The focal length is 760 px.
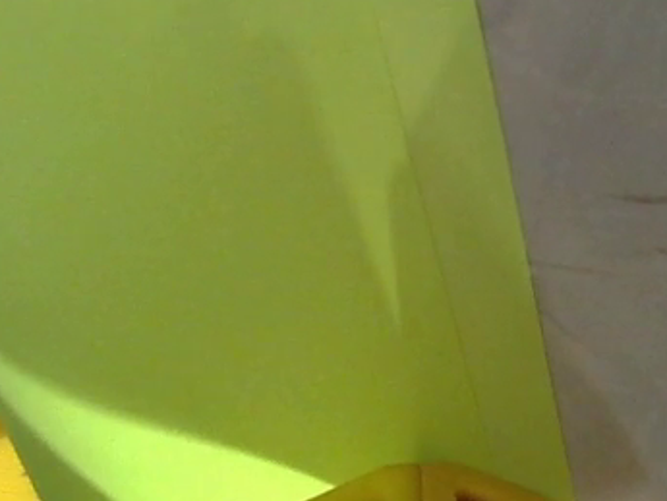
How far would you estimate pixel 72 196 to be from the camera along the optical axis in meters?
0.10

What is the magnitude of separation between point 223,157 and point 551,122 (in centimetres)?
3.9

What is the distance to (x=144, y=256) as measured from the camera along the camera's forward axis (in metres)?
0.10

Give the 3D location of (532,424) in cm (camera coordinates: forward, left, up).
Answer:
(7.3, -1.9, -1.7)

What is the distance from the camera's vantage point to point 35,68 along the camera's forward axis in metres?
0.09

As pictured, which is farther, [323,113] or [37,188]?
[37,188]

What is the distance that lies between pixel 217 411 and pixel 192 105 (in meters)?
0.04

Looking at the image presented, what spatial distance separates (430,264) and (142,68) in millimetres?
39

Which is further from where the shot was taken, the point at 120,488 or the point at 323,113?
the point at 120,488

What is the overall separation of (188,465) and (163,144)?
4.9 cm

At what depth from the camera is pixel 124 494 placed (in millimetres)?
120

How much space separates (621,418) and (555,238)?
18 mm

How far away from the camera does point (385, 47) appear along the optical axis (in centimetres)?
6.3

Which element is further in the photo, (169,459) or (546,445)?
(169,459)

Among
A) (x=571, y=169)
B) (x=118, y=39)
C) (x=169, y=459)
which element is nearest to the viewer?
(x=571, y=169)

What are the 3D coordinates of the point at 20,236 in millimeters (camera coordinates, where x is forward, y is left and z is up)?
(107, 42, 2)

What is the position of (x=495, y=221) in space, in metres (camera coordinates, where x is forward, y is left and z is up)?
(0.063, -0.014, 0.002)

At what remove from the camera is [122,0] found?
82 mm

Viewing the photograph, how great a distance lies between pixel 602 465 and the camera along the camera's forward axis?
2.71 inches

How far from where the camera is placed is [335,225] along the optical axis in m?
0.08

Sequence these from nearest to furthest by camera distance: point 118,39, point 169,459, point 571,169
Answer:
point 571,169
point 118,39
point 169,459

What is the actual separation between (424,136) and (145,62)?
0.04 m

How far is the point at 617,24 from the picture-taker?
0.05 meters
